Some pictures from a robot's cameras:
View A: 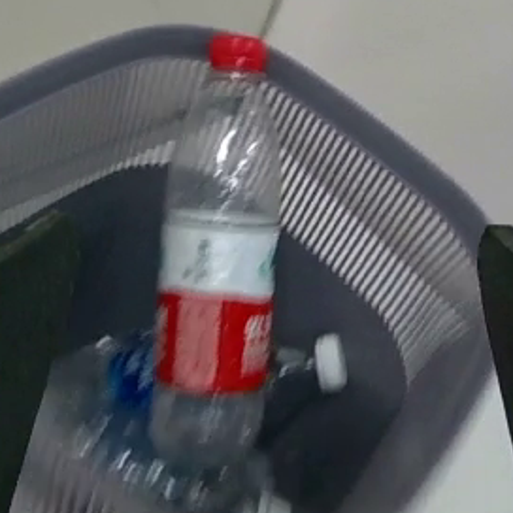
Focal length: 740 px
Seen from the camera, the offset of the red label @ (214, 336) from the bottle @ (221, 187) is 0.4 cm left, 7.9 cm down and 0.5 cm back.
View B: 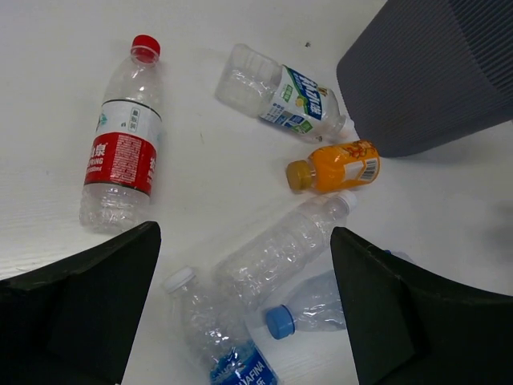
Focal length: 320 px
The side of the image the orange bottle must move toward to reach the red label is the left.
